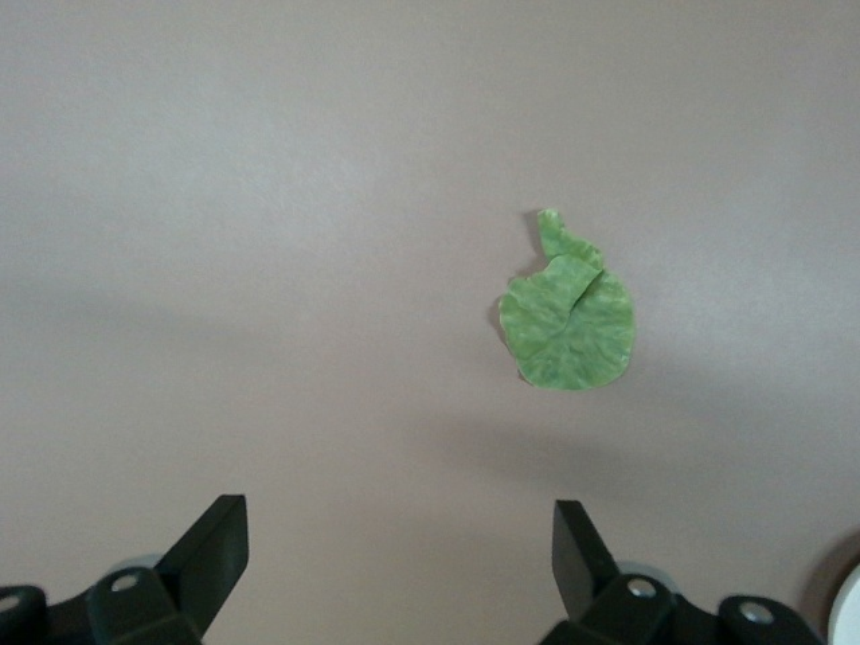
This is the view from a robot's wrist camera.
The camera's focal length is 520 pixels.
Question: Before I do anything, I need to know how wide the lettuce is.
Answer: About 0.113 m.

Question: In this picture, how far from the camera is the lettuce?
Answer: About 0.425 m.

